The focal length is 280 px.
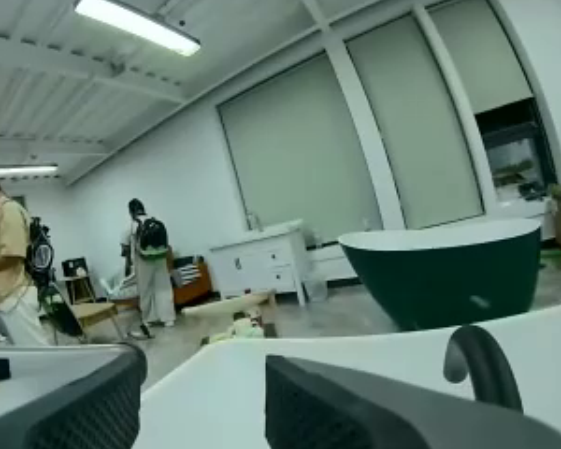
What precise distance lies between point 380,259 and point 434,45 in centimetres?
231.4

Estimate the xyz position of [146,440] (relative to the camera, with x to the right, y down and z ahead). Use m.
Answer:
(-0.258, 0.480, 0.483)

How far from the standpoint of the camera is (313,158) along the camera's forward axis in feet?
10.63

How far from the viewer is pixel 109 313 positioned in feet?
8.19

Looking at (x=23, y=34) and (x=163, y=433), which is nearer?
(x=163, y=433)

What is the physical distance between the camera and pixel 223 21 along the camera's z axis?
237.9 cm

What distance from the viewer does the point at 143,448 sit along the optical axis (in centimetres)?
46.1

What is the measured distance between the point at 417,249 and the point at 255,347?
42.47 inches

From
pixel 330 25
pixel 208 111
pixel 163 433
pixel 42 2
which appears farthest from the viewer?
pixel 208 111

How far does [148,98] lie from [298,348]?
3.63 metres

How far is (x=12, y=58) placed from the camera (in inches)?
53.04

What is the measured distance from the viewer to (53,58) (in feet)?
5.51

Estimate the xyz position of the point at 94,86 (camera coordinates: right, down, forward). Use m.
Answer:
(-2.019, -1.589, 2.508)

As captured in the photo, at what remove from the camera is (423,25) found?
98.01 inches

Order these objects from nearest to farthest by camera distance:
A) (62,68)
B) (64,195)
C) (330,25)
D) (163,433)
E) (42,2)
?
1. (163,433)
2. (42,2)
3. (62,68)
4. (330,25)
5. (64,195)

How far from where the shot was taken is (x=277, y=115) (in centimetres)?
331.4

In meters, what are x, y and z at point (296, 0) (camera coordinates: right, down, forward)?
(0.281, -2.197, 2.426)

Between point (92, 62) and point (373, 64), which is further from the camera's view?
point (373, 64)

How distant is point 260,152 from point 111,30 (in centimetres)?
215.1

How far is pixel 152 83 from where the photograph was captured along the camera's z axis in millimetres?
2852

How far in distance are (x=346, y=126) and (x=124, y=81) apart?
8.052 feet

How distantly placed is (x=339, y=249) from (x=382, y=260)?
155.7 cm

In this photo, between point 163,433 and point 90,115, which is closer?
point 163,433
